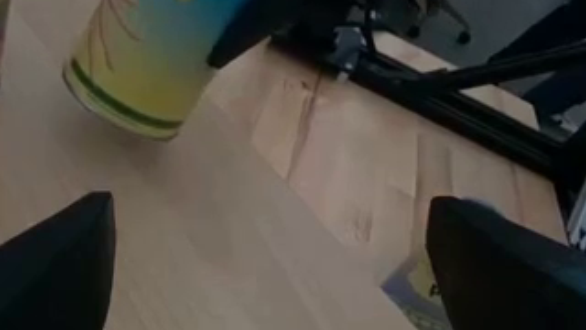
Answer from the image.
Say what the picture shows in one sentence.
A gripper's view of a light wooden tabletop with a yellow and blue can at the upper left and black metal bars along the far side.

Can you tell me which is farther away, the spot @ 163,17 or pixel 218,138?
pixel 218,138

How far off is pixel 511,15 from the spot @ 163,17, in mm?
3636 millimeters

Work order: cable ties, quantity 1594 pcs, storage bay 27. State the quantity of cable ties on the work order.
The work order lists 1594 pcs of cable ties.

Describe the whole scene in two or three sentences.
A pale wooden surface fills most of the view, with a yellow and blue can at the upper left and two dark gripper fingers at the bottom corners. A black metal frame runs along the far edge, and another item is partly hidden behind the right finger. Beyond the frame is a grey floor with what looks like the wheeled base of a chair.

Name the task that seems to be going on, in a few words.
Handling a can at a wooden table.

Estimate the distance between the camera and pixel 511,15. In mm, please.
3543 millimeters

